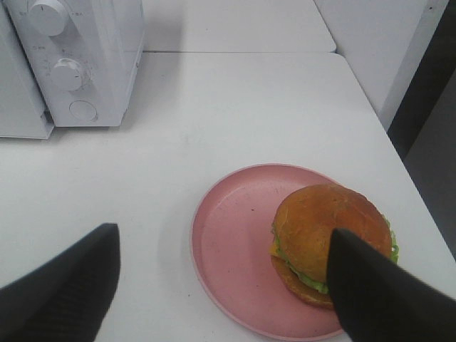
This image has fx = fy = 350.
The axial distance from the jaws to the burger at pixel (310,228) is 6 inches.
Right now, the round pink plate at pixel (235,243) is 11 inches from the gripper tips.
